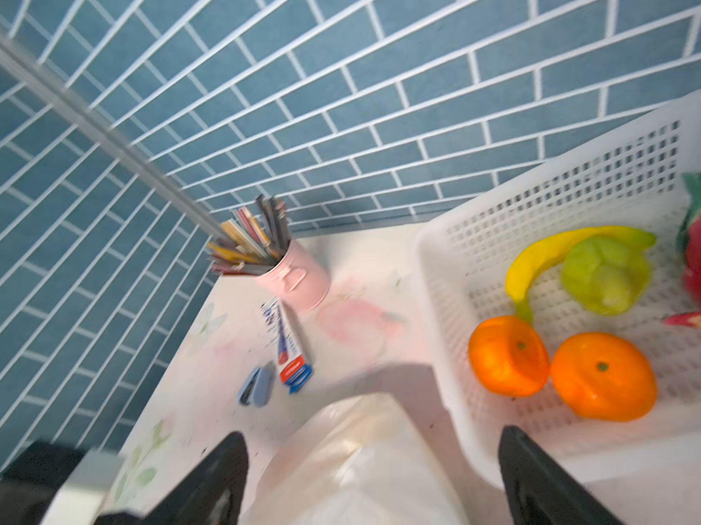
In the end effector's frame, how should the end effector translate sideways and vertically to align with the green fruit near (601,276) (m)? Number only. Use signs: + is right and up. 0.231, -0.047
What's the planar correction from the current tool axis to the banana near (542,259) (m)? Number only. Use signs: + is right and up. 0.213, -0.061
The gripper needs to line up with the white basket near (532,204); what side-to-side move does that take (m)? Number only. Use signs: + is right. 0.193
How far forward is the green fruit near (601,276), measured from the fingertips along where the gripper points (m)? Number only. 0.197
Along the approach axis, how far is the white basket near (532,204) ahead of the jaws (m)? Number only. 0.278
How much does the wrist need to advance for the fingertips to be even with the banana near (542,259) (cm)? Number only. 26.5
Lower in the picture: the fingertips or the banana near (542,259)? the fingertips
